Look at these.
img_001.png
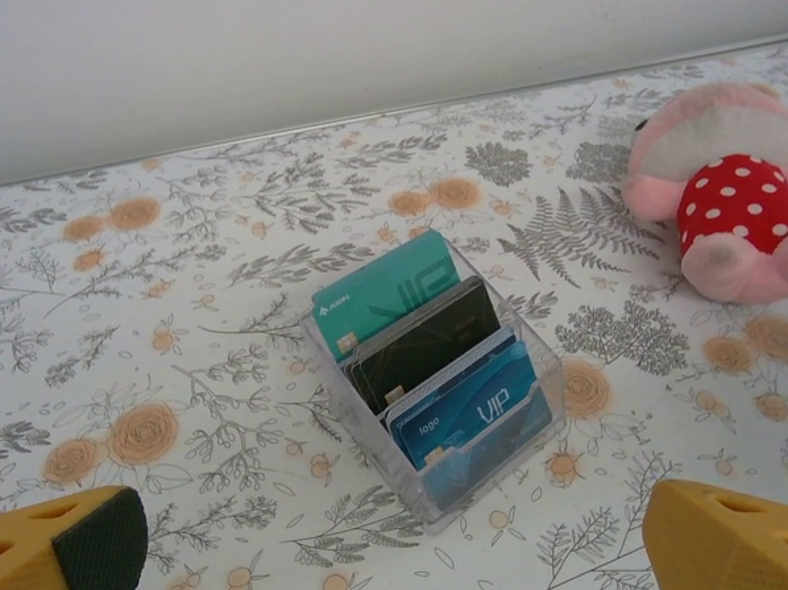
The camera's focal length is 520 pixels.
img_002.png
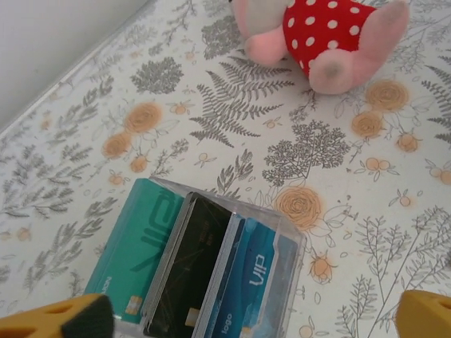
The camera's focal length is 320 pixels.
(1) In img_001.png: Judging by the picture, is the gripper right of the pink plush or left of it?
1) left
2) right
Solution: 1)
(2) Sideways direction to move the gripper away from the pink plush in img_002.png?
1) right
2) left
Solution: 2)
